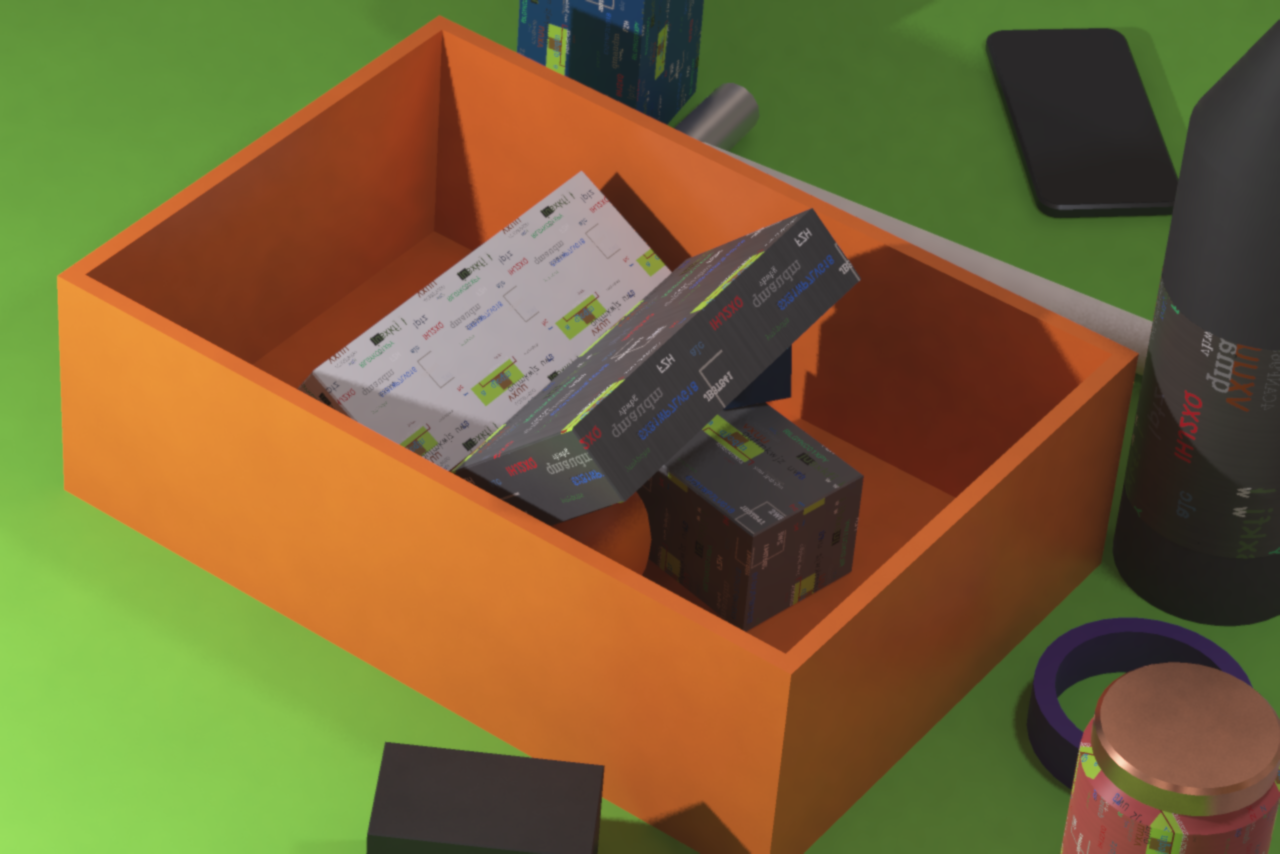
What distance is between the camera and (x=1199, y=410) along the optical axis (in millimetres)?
1767

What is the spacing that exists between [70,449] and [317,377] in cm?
13.2

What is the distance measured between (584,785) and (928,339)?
30.1 centimetres

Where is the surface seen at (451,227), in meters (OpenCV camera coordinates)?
(-0.090, -0.095, 2.003)

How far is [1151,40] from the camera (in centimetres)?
218.1

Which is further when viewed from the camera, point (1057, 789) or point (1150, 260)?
point (1150, 260)

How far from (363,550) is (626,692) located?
0.447ft

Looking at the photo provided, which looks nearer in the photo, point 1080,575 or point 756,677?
point 756,677

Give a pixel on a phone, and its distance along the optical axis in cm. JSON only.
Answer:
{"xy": [1082, 123], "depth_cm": 210.5}

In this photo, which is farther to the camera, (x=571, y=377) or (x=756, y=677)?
(x=571, y=377)

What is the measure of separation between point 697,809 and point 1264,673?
0.911 ft

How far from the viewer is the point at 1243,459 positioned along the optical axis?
177.4cm

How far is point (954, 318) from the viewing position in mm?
1830

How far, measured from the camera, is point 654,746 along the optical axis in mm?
1692

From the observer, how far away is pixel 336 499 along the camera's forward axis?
1739 mm

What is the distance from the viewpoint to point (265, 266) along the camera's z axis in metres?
1.899

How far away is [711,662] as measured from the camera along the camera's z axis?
1.644m

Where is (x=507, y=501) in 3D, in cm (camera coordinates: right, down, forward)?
(-5.4, 3.0, 171.0)
